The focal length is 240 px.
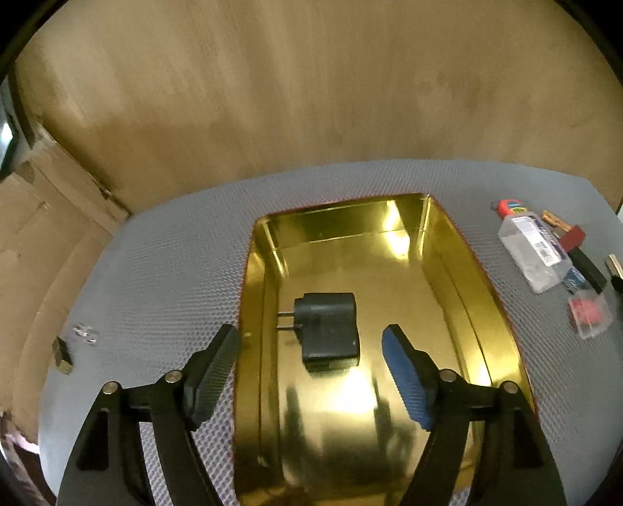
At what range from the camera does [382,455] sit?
11.8cm

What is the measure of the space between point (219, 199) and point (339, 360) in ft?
1.015

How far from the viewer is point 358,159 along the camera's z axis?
34.9 cm

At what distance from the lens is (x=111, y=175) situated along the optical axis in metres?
0.343

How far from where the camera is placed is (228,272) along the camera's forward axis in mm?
250

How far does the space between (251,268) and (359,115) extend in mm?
269

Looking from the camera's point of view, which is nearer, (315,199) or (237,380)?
(237,380)

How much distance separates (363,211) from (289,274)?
9.5cm

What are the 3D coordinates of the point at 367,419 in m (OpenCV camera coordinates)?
(0.042, 0.114, 0.139)

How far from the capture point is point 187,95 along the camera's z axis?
0.256 metres

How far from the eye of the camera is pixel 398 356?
0.089m

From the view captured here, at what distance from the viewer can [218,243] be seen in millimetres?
284

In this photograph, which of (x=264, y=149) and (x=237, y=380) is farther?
(x=264, y=149)

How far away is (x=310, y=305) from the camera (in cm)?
16.3

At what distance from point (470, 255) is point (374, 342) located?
0.334ft

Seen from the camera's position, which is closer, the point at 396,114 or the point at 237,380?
the point at 237,380

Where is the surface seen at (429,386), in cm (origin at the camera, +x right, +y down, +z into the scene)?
(4.1, 4.3, 6.5)

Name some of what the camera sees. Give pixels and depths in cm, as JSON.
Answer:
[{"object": "black plug adapter", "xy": [326, 331], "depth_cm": 15.2}, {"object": "gold tin box", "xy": [459, 265], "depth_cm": 17.3}]
